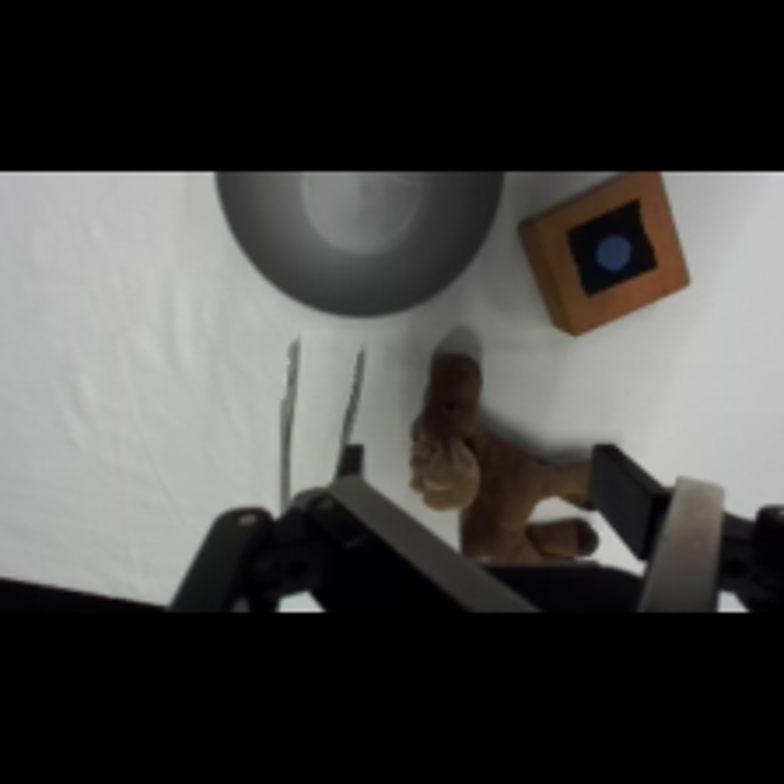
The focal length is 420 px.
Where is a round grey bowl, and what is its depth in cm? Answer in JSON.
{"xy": [344, 243], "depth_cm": 31.6}
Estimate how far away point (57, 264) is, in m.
0.326
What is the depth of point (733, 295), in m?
0.330
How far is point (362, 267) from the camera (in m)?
0.314
